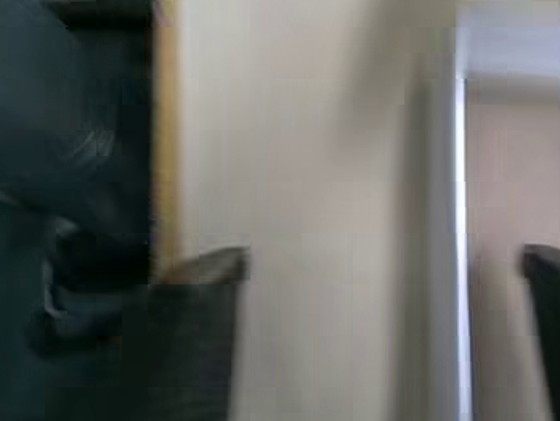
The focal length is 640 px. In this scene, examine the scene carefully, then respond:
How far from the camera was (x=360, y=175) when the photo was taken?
0.126 metres

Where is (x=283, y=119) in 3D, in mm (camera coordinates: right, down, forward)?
(1, -19, 133)

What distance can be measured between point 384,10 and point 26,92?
270 mm

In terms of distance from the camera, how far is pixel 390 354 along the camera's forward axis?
10.9 centimetres

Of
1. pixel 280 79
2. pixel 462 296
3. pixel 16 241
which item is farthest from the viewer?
pixel 16 241

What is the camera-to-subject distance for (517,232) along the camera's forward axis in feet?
0.374

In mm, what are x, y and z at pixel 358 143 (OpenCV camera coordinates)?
(16, -14, 129)

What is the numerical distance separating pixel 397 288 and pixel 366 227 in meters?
0.014

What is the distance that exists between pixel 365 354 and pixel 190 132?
0.184ft

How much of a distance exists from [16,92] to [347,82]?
0.892 feet

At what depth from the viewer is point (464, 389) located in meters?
0.094

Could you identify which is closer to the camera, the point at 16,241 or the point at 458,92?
the point at 458,92

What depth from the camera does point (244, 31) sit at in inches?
5.65

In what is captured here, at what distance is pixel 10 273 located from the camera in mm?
860

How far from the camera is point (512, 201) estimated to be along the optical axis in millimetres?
116

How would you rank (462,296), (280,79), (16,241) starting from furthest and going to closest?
(16,241) > (280,79) > (462,296)

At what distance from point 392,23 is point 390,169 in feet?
0.126

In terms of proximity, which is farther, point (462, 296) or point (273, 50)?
point (273, 50)

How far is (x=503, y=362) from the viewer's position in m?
0.106

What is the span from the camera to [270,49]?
0.465ft

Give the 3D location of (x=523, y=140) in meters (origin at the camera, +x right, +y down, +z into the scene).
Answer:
(0.048, -0.014, 0.121)

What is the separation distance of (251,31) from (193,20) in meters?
0.013
